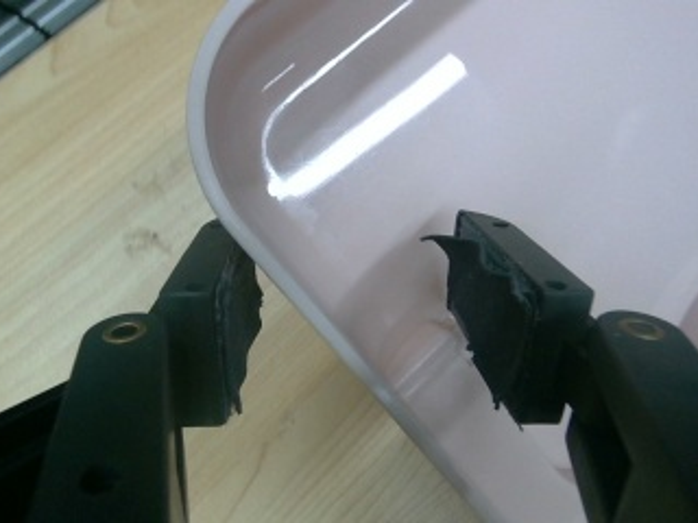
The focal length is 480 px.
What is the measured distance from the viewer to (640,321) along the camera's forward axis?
0.079m

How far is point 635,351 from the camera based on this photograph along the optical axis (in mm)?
71

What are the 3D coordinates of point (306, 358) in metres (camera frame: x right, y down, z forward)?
(-0.022, 0.049, 0.237)

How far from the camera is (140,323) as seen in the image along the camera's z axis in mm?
75

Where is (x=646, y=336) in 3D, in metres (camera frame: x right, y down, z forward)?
(0.045, 0.012, 0.075)

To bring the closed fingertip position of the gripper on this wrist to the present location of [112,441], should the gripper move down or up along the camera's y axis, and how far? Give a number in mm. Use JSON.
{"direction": "down", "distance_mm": 26}

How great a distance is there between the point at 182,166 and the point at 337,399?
0.148m

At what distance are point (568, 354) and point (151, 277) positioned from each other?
0.686 feet

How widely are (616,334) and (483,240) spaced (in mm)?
35

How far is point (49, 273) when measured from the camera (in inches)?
9.23

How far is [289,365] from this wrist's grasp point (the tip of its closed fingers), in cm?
14.3

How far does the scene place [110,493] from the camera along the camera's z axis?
4.7 cm

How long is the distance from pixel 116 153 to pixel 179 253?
6.7 cm

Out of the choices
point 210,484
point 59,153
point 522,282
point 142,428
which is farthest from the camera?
point 59,153

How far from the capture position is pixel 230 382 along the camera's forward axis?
8.5 cm

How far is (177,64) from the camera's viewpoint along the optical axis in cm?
26.3

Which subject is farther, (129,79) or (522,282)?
(129,79)

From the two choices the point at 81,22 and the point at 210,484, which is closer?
the point at 210,484

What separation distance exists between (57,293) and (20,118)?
10.1 centimetres

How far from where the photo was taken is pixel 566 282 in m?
0.084

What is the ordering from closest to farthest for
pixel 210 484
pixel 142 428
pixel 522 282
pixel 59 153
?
pixel 142 428 → pixel 522 282 → pixel 210 484 → pixel 59 153

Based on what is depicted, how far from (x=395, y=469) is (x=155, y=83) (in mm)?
242

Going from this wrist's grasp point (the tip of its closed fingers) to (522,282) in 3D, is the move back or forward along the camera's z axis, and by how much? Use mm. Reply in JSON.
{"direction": "back", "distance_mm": 20}

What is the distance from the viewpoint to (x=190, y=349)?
3.16 inches

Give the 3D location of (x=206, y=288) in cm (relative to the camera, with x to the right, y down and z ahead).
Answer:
(-2.5, 0.5, 8.0)

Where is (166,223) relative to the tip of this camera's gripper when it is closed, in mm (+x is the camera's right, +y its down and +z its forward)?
(-95, -16, 137)

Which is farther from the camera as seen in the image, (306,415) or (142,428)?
(306,415)
